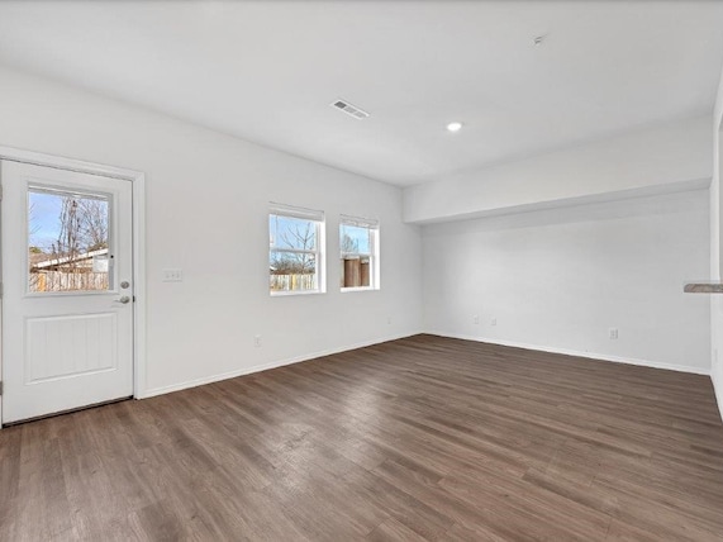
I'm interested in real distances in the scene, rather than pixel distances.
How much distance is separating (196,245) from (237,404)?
1.74 m

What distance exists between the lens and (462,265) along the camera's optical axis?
5.90 m

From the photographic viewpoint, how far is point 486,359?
14.7ft

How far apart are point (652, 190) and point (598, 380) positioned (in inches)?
91.4

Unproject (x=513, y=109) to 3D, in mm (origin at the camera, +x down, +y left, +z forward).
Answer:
(-1585, -1498, 3145)

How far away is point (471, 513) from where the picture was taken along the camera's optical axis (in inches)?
62.7

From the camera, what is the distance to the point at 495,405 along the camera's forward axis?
2.89 metres

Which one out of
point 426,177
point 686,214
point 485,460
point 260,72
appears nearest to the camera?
point 485,460

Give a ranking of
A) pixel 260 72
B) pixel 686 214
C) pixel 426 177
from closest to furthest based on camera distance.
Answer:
1. pixel 260 72
2. pixel 686 214
3. pixel 426 177

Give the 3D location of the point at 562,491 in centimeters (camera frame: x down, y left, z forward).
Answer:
(119, -109, 172)

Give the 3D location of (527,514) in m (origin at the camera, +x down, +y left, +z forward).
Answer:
(1.19, -0.82, 1.57)

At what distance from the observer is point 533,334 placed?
16.4 ft

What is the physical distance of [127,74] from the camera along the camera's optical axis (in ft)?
8.86

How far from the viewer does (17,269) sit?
8.99 ft

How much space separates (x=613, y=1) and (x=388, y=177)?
3.78 m

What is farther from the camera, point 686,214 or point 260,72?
point 686,214

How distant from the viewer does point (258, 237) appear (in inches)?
163

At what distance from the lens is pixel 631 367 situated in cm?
395

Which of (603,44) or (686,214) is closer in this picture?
(603,44)

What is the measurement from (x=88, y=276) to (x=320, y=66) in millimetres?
2764

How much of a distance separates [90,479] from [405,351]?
382 centimetres

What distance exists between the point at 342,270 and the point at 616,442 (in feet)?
12.7
